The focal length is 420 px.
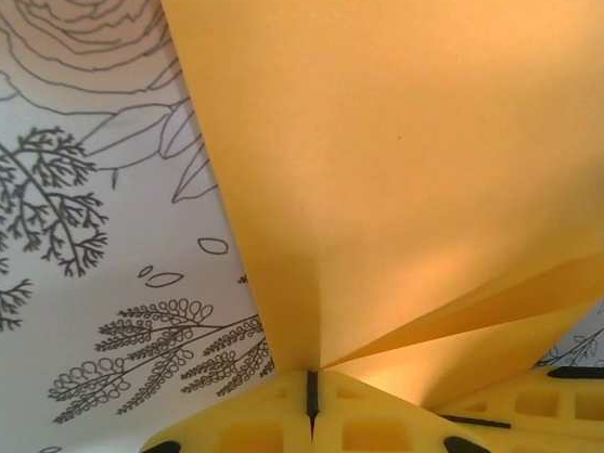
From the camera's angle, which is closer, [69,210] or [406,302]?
[69,210]

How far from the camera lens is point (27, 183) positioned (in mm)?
61

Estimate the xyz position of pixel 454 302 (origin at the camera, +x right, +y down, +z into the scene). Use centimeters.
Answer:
(3.7, 1.8, 10.1)

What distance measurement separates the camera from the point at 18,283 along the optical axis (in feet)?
0.214

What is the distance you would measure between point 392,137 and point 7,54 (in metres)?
0.060

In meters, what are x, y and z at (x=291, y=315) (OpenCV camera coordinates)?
(-0.002, 0.018, 0.085)

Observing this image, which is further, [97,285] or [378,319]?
[378,319]

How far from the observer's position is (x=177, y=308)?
0.076 metres

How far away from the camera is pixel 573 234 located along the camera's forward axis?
4.20 inches

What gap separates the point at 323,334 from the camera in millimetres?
89

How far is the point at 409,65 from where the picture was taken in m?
0.075

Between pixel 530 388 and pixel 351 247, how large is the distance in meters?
0.068

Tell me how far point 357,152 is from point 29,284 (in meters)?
0.058

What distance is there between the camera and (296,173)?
74mm

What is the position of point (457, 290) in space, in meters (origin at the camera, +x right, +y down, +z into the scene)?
(0.037, 0.015, 0.100)

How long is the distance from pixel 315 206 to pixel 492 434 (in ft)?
0.231

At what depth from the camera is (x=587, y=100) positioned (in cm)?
9.3

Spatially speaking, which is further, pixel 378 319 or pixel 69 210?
pixel 378 319

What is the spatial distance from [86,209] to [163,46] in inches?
1.07

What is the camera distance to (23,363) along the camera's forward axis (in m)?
0.070
